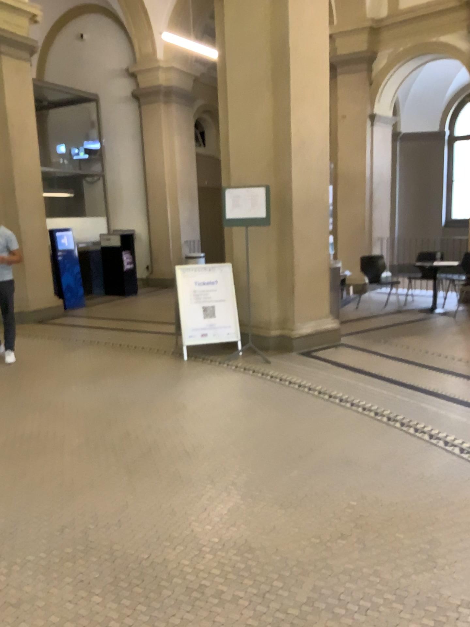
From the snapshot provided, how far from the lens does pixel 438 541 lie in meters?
2.43

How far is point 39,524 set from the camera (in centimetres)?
269

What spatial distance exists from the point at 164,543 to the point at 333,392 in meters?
2.35

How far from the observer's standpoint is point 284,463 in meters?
3.24

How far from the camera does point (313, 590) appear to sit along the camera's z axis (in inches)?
84.4

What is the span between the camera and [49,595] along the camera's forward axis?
219cm

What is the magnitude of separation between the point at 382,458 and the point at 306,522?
2.83 ft

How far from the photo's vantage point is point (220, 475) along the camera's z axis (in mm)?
3115

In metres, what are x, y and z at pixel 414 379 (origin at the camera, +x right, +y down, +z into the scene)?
(1.59, 0.61, 4.70)

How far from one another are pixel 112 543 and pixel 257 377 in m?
2.60

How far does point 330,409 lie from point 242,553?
1895 millimetres

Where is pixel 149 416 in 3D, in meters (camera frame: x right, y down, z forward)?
(-0.67, 0.81, 4.09)

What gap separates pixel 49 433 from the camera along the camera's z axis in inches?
150

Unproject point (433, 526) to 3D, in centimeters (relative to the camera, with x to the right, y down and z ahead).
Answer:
(95, 104, 254)

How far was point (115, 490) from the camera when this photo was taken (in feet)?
9.81

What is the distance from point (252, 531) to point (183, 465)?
2.72 ft

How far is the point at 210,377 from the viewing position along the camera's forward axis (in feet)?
16.3
